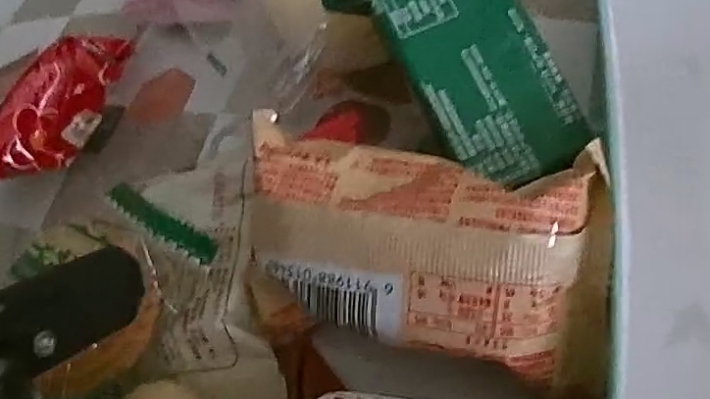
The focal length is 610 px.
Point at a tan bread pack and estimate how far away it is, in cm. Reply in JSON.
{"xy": [396, 248], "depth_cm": 13.3}
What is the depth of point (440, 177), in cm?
13.8
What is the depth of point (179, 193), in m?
0.181
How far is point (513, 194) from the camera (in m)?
0.130
